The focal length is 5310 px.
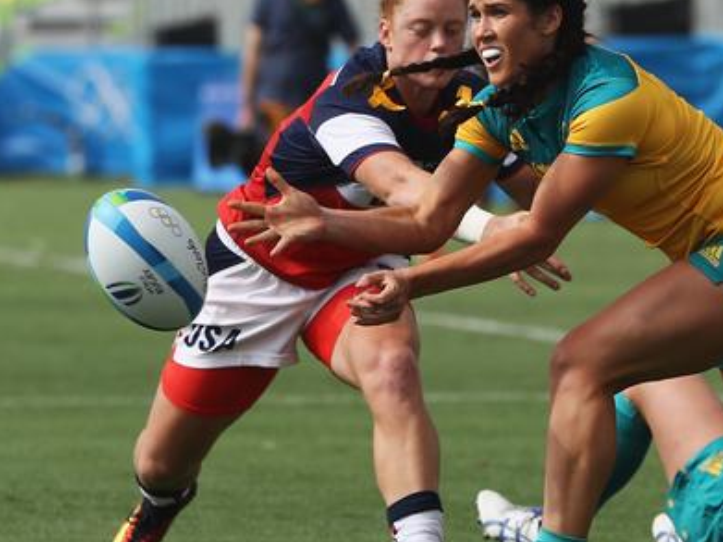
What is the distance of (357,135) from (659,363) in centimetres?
226

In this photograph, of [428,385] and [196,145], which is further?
[196,145]

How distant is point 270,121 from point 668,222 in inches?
1078

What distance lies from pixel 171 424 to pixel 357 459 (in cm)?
525

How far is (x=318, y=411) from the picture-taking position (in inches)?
954

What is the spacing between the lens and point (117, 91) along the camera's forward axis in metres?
75.2

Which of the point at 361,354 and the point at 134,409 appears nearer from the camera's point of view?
the point at 361,354

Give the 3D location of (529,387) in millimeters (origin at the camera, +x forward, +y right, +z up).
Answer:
(25878, 821, -568)

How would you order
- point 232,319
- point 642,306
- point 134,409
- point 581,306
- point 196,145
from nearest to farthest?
point 642,306
point 232,319
point 134,409
point 581,306
point 196,145

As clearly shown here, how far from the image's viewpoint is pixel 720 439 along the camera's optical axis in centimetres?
1530

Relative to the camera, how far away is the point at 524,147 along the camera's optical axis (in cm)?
1347

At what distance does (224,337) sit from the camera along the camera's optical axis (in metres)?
15.6

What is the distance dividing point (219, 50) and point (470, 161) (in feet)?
206

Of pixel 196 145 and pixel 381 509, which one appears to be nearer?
pixel 381 509

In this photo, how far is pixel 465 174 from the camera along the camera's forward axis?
13.7 m

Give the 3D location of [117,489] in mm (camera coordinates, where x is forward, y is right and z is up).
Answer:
(19373, -890, -796)

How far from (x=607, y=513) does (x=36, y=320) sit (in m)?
14.8

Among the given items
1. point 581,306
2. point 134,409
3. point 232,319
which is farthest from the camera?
point 581,306

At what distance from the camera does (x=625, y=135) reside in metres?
12.8

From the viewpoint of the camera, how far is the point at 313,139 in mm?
15545

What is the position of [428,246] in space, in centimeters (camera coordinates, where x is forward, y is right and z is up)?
(1385, 17, 6)

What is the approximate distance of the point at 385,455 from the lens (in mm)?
14702

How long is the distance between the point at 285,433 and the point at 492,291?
1495 centimetres
